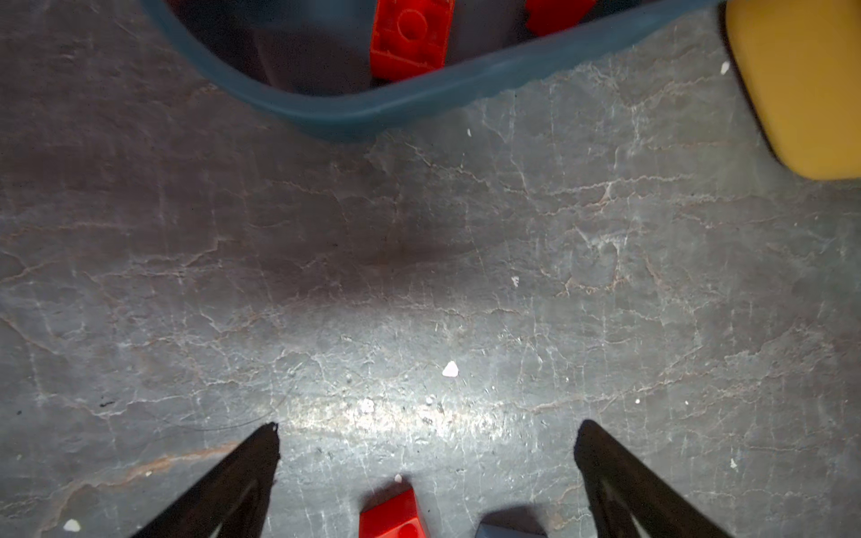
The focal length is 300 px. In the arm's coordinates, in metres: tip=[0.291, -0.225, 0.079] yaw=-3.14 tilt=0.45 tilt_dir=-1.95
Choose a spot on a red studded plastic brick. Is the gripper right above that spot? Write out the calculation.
Red studded plastic brick: at (410, 23)
Where the gripper would land: (401, 359)
Error right in the image: about 0.002 m
Error up in the image: about 0.147 m
Image right, in the arm's axes = (cos(yaw), sin(yaw)) = (cos(-3.14), sin(-3.14)) = (-1.000, -0.002)
Image up, in the arm's axes = (-sin(yaw), cos(yaw)) = (0.002, -1.000)
Move = error right * image right + error up * image up = 0.002 * (-1.000, -0.002) + 0.147 * (0.002, -1.000) = (-0.002, -0.147) m
New position = tip + move = (0.291, -0.225) + (-0.002, -0.147) = (0.289, -0.372) m
Distance to move = sqrt((-0.002)^2 + (-0.147)^2) = 0.147 m
Lined up (within 0.02 m)? 0.147 >= 0.02, so no
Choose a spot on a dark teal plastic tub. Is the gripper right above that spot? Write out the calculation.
Dark teal plastic tub: at (348, 116)
Where the gripper would land: (401, 359)
Error right in the image: about -0.022 m
Error up in the image: about 0.092 m
Image right, in the arm's axes = (cos(yaw), sin(yaw)) = (cos(-3.14), sin(-3.14)) = (-1.000, -0.002)
Image up, in the arm's axes = (-sin(yaw), cos(yaw)) = (0.002, -1.000)
Move = error right * image right + error up * image up = -0.022 * (-1.000, -0.002) + 0.092 * (0.002, -1.000) = (0.022, -0.092) m
New position = tip + move = (0.291, -0.225) + (0.022, -0.092) = (0.313, -0.317) m
Distance to move = sqrt(0.022^2 + (-0.092)^2) = 0.095 m
Lined up (within 0.02 m)? 0.095 >= 0.02, so no
